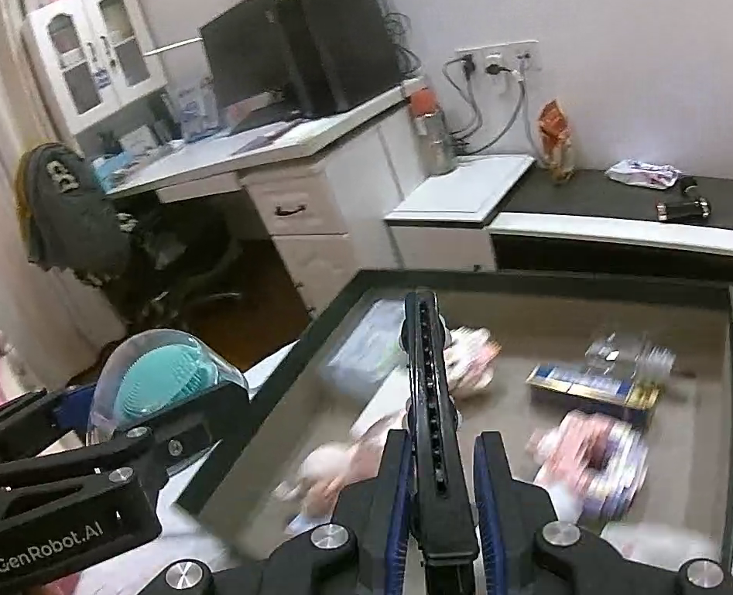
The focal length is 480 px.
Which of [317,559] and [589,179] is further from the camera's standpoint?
[589,179]

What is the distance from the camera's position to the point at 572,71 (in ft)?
3.58

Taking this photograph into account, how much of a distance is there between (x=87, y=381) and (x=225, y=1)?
1896mm

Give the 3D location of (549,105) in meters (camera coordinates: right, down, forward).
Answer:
(0.468, -0.521, 1.134)

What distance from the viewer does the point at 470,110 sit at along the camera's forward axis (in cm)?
134.8

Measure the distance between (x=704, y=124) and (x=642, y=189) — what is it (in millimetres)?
262

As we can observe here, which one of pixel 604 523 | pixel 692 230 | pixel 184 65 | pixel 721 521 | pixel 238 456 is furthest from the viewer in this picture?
pixel 184 65

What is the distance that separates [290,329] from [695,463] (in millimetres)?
1688

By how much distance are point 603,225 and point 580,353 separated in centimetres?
80.1

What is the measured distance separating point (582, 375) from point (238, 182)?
121.1 centimetres

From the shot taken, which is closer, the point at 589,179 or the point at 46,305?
the point at 589,179

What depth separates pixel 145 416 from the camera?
0.465 feet

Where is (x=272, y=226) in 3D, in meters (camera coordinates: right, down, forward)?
(-0.273, -0.203, 1.343)

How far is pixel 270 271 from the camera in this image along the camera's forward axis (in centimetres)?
228.8

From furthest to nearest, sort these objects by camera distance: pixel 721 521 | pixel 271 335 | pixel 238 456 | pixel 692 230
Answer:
pixel 271 335 > pixel 692 230 > pixel 238 456 > pixel 721 521

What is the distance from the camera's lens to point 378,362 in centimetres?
32.1

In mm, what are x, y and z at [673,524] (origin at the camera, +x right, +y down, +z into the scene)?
(150, 114, 183)

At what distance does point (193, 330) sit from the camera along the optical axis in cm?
210.1

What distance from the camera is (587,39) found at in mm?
1012

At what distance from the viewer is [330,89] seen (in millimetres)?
1197

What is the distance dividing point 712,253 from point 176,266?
184.9cm

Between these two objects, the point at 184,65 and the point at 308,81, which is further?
the point at 184,65

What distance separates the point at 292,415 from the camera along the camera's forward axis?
327 mm
